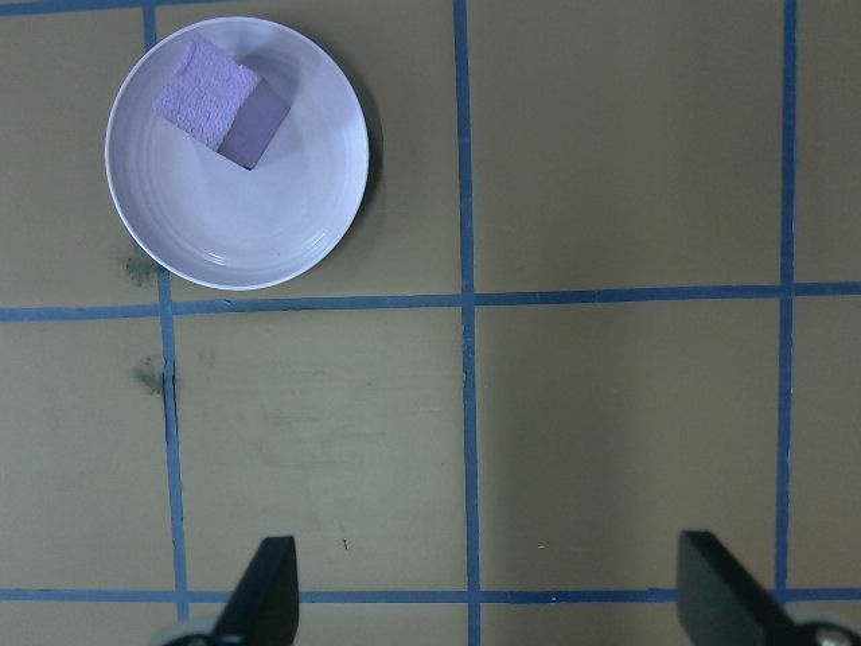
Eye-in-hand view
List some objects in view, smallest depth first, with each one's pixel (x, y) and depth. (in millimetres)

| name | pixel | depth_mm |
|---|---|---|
| purple sponge block | [217, 100] | 414 |
| white plate | [210, 221] | 482 |

